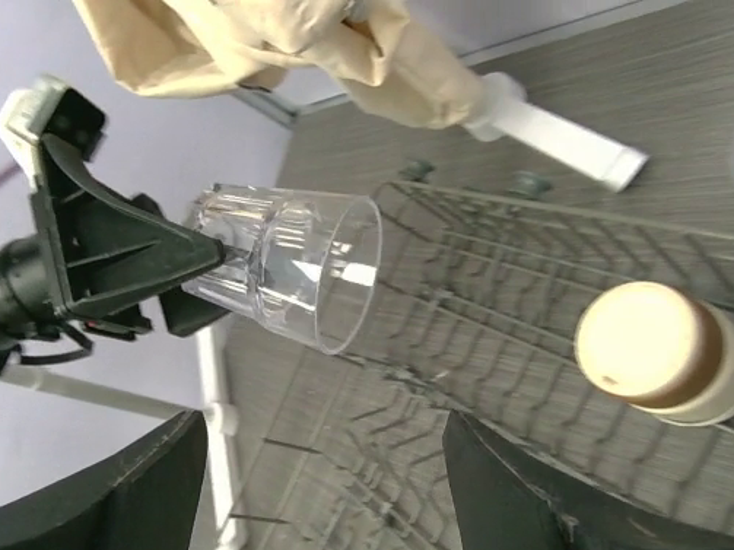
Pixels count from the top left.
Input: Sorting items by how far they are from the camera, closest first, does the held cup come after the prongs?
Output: no
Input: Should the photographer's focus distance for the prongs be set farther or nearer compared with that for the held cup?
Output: farther
